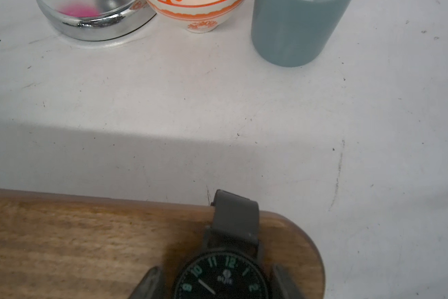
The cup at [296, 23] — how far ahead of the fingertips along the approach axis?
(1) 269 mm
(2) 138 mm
2
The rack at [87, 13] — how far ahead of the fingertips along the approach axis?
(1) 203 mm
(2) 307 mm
1
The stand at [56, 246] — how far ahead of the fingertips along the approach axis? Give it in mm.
12 mm
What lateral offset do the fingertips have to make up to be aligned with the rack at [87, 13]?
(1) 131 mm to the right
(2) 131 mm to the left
2
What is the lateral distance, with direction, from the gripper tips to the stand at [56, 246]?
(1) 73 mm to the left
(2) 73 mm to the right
1
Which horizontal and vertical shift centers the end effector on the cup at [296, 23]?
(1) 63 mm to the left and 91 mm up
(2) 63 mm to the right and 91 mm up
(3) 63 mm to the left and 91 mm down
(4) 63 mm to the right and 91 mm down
2
